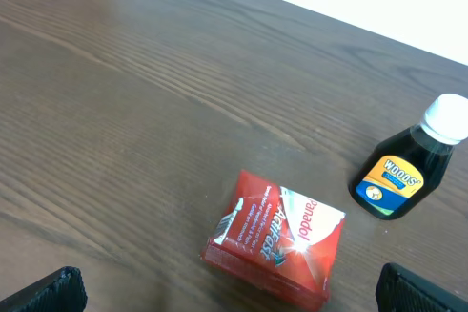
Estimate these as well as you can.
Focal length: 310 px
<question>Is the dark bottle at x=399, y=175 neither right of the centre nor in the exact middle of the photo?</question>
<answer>no</answer>
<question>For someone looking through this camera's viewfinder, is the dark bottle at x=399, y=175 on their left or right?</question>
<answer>right</answer>
